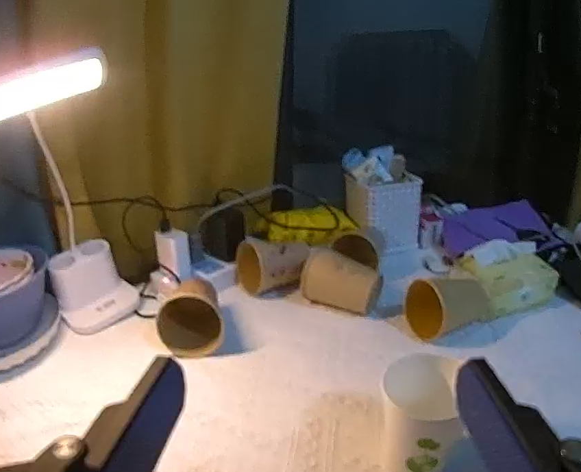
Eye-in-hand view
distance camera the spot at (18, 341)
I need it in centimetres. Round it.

About 39 centimetres

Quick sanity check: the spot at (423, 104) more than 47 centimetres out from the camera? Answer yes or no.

Yes

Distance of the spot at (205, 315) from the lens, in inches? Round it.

About 18 inches

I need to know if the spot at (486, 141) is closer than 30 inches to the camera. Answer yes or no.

No

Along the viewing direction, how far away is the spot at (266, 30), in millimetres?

About 509 millimetres

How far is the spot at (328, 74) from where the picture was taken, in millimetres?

About 715 millimetres

